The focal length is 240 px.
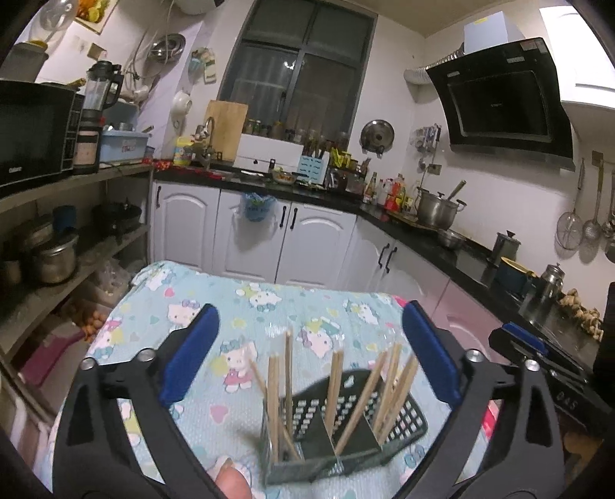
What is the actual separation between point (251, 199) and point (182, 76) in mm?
1095

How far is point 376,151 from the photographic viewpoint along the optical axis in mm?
1830

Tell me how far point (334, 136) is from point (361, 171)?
1.249ft

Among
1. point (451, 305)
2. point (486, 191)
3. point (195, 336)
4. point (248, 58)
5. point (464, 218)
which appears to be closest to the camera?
point (195, 336)

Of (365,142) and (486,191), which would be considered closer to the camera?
(486,191)

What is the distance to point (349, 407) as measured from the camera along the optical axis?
9.03 inches

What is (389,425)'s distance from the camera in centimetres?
21.8

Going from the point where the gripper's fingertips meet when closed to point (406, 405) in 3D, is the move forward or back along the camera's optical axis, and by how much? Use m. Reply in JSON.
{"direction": "forward", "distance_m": 0.092}

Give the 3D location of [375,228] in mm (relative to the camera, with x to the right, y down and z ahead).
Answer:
(359, -85, 1207)

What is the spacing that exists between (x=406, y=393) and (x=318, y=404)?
109 millimetres

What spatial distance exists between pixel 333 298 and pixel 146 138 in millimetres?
1227

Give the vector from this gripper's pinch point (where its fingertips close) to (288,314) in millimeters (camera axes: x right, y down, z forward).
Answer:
(-43, 128, 401)

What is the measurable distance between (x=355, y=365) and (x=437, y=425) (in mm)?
207

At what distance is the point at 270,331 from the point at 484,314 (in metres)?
0.572

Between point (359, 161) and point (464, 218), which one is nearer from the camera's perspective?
point (464, 218)

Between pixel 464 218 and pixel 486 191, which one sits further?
pixel 464 218

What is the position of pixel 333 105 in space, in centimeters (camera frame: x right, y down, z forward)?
(22.3, -118.2, 176.0)

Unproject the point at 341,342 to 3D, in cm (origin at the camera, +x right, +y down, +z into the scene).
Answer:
(7.3, 20.9, 47.4)

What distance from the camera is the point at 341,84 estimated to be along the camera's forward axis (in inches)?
67.03

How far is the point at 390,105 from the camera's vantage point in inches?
67.33

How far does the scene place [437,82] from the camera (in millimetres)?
1039

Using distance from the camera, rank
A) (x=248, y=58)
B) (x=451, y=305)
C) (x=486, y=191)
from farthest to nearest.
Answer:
(x=248, y=58) → (x=486, y=191) → (x=451, y=305)

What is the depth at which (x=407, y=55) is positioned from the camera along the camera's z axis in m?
1.552

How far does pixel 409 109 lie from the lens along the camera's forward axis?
173.5 cm

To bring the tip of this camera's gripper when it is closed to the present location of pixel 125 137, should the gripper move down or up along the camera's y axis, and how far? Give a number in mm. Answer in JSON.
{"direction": "up", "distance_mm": 534}

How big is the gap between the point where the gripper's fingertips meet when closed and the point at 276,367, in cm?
9.0

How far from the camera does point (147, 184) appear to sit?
1.094m
